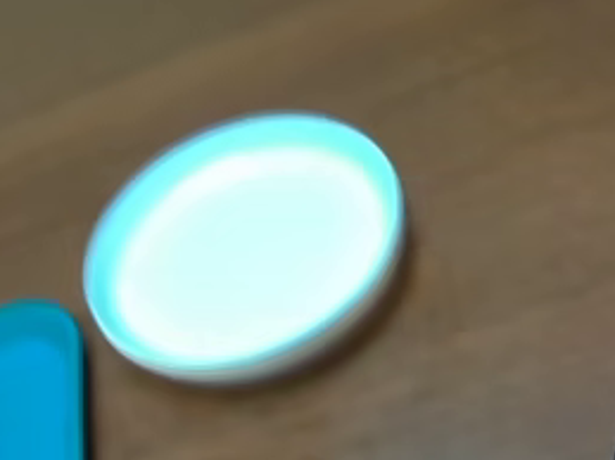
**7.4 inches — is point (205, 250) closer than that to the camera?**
Nope

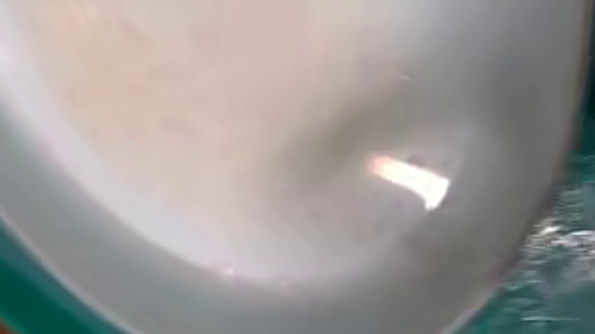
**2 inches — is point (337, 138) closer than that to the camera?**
Nope

